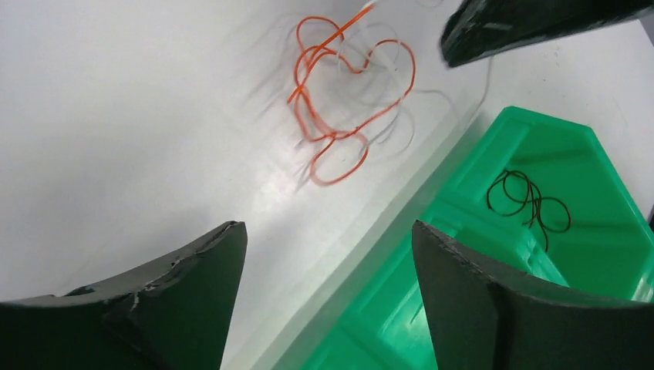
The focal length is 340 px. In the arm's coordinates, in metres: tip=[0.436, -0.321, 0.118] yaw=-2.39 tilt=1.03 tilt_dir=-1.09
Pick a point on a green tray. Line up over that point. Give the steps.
Green tray: at (598, 258)
Where the gripper would land: (274, 225)
Offset right in the image ≈ 0.302 m
Offset up in the image ≈ -0.032 m
Image right, in the arm's axes = (cos(yaw), sin(yaw)) = (cos(-2.39), sin(-2.39)) = (-0.731, -0.683)
Image up, in the arm's axes = (-sin(yaw), cos(yaw)) = (0.683, -0.731)
Move = offset right × image right + offset up × image up = 0.302 × (-0.731, -0.683) + (-0.032) × (0.683, -0.731) = (-0.243, -0.183) m
Goal = tip + move = (0.436, -0.321) + (-0.243, -0.183) = (0.193, -0.504) m
Distance to move = √((-0.243)² + (-0.183)²) = 0.304 m
Already lined up (within 0.02 m)? 0.304 ≥ 0.02, so no
